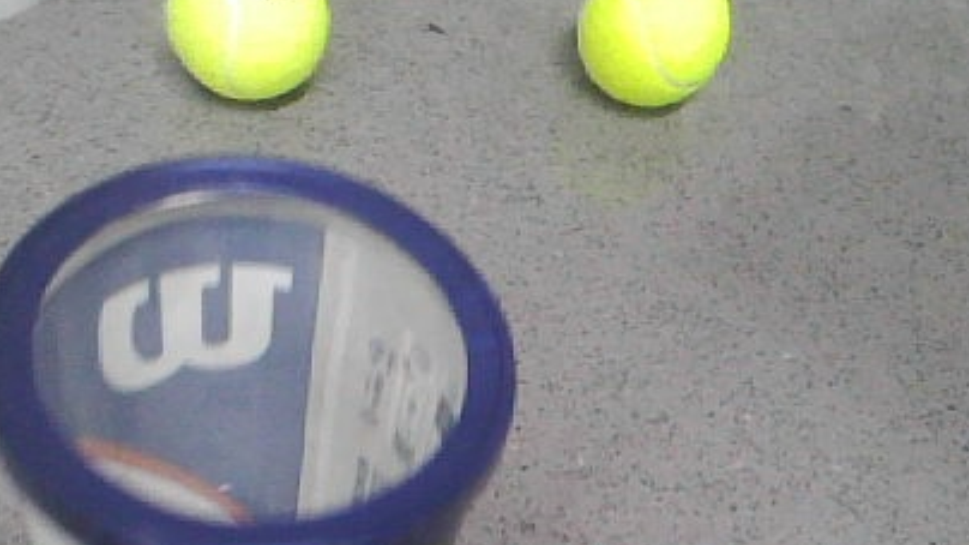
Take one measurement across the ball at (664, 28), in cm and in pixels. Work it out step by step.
Physical size ≈ 6.5 cm
Endpoints: (579, 28), (730, 28)
Apparent size = 730 − 579 = 151 px
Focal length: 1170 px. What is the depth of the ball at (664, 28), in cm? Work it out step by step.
Distance from the camera = focal length × physical size / apparent size = 1170 × 6.5 / 151 = 50.4 cm
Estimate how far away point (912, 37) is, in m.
0.606
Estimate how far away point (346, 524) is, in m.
0.155
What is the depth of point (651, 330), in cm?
46.4
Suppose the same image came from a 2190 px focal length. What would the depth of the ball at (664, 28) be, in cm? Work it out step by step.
Distance from the camera = focal length × physical size / apparent size = 2190 × 6.5 / 151 = 94.3 cm
